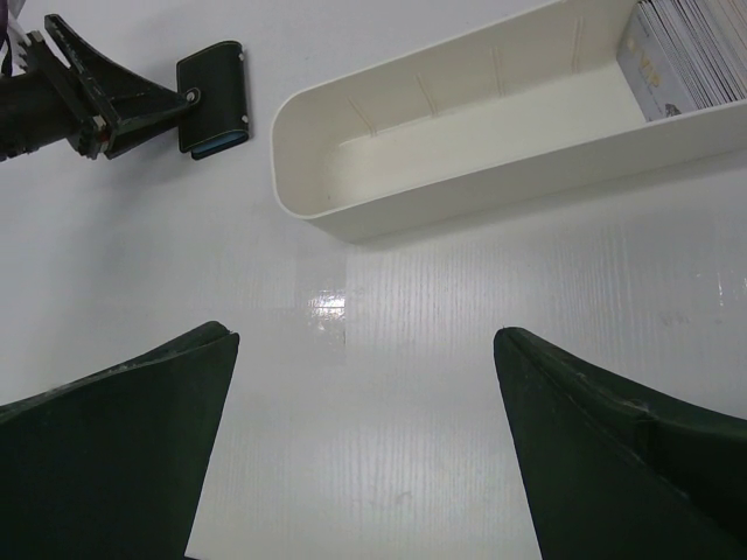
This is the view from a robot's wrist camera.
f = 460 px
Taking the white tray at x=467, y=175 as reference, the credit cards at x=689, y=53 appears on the right side in the photo.
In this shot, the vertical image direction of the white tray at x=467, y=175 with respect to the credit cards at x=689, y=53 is down.
